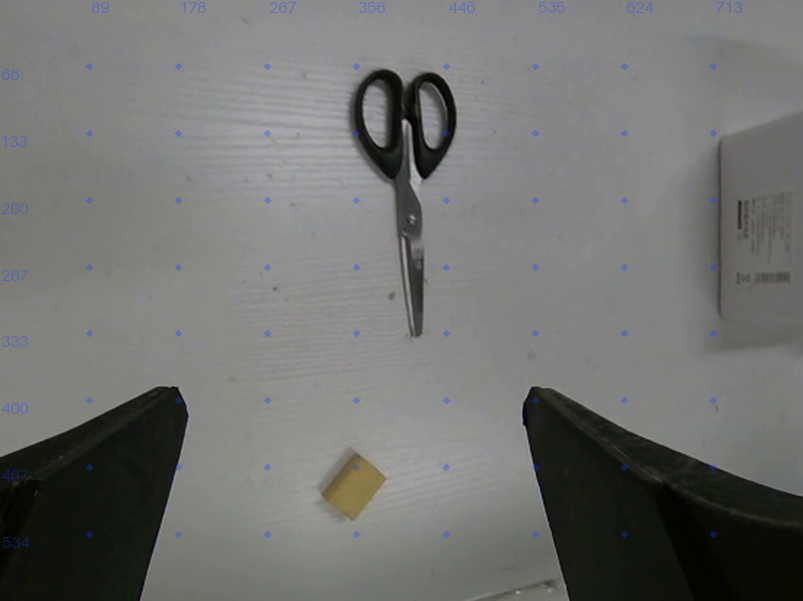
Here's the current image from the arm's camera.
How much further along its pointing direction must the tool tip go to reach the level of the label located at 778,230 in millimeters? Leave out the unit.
221
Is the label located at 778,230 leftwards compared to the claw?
Nope
